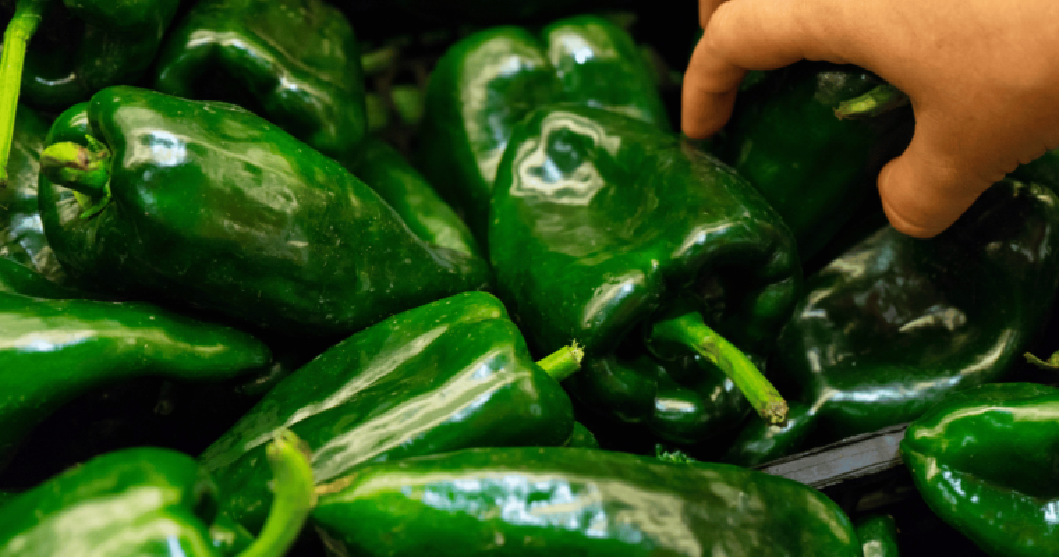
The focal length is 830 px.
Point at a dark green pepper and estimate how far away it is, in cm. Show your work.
Pixel: (232, 217)
Edges: (43, 159), (482, 284)
Size in pixels = √((482 − 43)² + (284 − 159)²) = 456 px
Actual size ≈ 11.4 cm
Depth = focal length × actual size / size in pixels = 830 × 11.4 / 456 = 20.8 cm
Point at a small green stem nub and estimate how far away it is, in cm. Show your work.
Pixel: (723, 361)
Edges: (662, 319), (786, 412)
Size in pixels = √((786 − 662)² + (412 − 319)²) = 155 px
Actual size ≈ 4.1 cm
Depth = focal length × actual size / size in pixels = 830 × 4.1 / 155 = 22.0 cm
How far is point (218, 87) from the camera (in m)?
0.256
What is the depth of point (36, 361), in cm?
18.7
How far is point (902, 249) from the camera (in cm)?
26.6
